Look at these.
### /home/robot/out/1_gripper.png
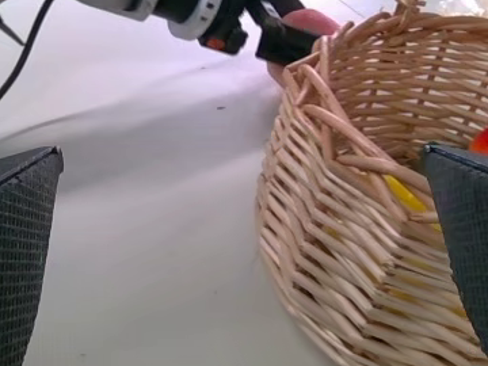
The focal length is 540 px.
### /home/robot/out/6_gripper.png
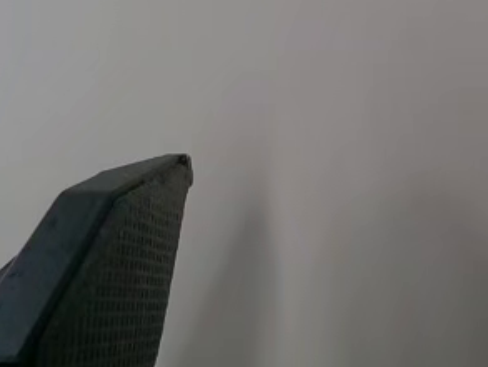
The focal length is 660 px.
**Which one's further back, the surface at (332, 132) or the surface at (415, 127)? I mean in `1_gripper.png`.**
surface at (415, 127)

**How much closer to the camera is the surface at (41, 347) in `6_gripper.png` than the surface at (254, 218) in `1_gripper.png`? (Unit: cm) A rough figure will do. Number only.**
24

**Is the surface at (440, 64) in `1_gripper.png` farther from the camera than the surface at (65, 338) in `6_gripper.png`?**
Yes

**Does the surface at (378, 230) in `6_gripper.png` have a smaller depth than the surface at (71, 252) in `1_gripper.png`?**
Yes

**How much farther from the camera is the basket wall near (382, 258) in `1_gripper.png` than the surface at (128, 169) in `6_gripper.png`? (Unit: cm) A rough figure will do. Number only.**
10

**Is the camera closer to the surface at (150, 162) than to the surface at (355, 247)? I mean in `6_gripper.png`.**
Yes

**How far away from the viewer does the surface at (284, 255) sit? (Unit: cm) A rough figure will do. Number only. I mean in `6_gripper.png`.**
13

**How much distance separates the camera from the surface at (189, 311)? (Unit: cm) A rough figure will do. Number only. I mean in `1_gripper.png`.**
26

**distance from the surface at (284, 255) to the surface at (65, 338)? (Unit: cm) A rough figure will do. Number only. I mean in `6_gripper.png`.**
6

